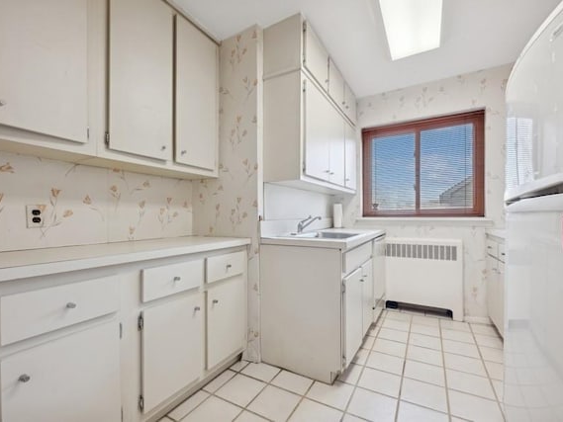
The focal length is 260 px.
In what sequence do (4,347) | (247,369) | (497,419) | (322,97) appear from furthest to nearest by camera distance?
(322,97), (247,369), (497,419), (4,347)

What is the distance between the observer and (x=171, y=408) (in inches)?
53.7

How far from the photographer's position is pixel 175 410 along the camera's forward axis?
1.36 metres

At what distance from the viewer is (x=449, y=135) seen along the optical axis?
279 centimetres

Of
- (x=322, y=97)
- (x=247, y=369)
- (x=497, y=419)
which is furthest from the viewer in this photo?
(x=322, y=97)

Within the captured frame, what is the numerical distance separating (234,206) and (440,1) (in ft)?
6.06

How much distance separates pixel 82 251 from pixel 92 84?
784mm

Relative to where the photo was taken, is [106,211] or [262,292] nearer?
[106,211]

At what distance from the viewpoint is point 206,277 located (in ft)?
4.90

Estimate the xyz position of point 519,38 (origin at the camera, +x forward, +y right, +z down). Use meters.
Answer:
(2.06, 1.87, -1.36)

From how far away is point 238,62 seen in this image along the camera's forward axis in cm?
190

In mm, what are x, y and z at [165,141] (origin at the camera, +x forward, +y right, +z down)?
(1563, -697, -417)

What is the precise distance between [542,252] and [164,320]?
147 cm

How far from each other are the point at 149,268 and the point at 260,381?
1005 mm

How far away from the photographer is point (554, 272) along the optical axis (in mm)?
684

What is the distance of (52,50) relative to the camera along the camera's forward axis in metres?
1.07

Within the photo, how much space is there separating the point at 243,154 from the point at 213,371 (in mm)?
1407

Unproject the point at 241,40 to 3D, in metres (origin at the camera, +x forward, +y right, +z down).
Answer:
(1.88, -0.29, -1.23)

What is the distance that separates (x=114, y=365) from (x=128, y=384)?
0.14 m

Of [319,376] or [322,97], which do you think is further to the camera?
[322,97]

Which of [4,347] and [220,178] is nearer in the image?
[4,347]

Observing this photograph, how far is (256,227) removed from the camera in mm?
1815

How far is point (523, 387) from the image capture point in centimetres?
88
